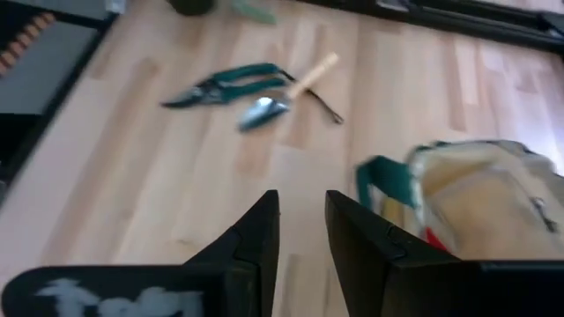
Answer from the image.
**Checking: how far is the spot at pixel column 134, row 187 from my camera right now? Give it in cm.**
32.6 centimetres

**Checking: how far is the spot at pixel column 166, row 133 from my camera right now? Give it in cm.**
35.8 centimetres

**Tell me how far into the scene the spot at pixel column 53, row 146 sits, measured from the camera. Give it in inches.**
13.3 inches

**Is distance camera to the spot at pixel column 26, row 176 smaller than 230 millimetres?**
no

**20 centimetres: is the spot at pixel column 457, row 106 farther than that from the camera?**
yes

